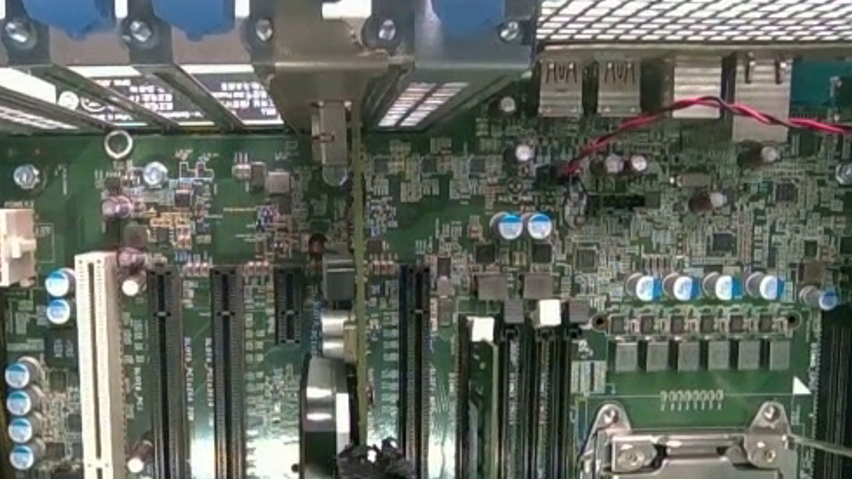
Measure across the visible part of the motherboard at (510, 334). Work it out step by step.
True size: about 27.4 cm
Endpoints: (7, 314), (822, 347)
Apparent size = sqrt((822 - 7)^2 + (347 - 314)^2) = 816 px
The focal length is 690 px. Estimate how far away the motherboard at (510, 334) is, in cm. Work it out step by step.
Distance from the camera = focal length * true size / apparent size = 690 * 27.4 / 816 = 23.2 cm
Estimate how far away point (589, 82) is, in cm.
20.8
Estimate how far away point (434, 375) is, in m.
0.229
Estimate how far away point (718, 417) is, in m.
0.232
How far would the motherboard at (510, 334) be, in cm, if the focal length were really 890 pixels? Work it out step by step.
Distance from the camera = focal length * true size / apparent size = 890 * 27.4 / 816 = 29.9 cm
